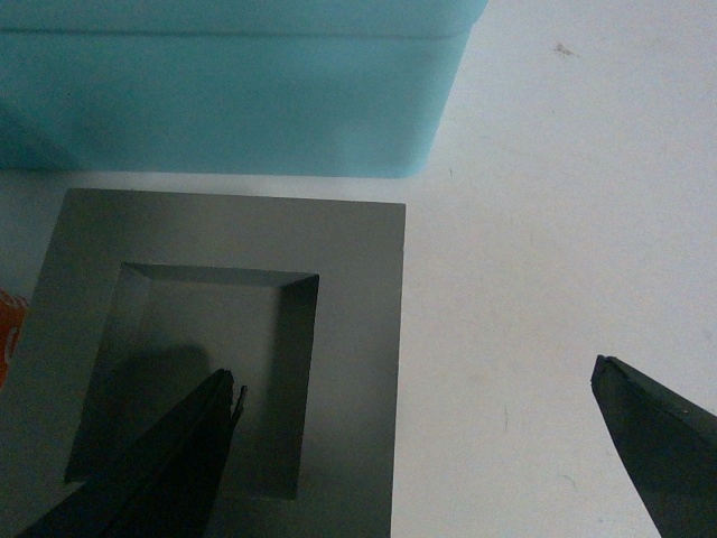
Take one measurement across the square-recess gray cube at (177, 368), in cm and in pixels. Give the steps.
Physical size ≈ 9.3 cm
Edge pixels: (13, 361), (397, 379)
Apparent size = √((397 - 13)² + (379 - 361)²) = 384 px
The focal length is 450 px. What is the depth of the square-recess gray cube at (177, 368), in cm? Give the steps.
Depth = focal length · physical size / apparent size = 450 · 9.3 / 384 = 10.9 cm
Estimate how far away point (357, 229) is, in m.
0.12
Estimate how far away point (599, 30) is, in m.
0.24
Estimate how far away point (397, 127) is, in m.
0.17
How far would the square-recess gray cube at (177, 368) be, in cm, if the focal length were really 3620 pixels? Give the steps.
Depth = focal length · physical size / apparent size = 3620 · 9.3 / 384 = 87.7 cm
